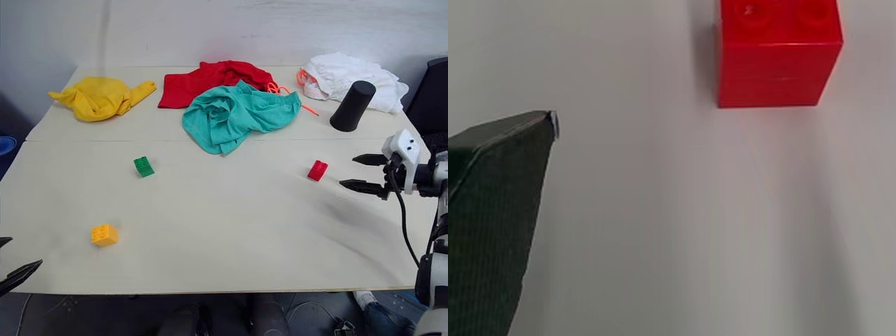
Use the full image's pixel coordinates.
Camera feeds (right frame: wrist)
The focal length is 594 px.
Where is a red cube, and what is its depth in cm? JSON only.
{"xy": [777, 27], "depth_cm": 14.5}
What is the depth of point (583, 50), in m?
0.182
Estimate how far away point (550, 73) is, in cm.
17.7
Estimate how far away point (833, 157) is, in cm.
16.9
